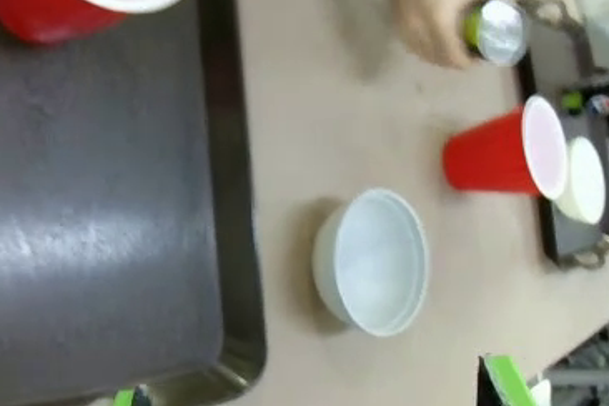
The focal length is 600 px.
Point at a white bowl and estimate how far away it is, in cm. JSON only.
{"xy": [370, 258], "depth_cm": 50.0}
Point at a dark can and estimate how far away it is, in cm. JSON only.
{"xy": [495, 30], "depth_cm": 45.6}
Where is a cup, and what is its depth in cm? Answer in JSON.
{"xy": [513, 153], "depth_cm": 54.1}
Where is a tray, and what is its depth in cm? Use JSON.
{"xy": [29, 217], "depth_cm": 32.3}
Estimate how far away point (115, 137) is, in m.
0.37
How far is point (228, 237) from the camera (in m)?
0.41
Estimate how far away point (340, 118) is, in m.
0.52
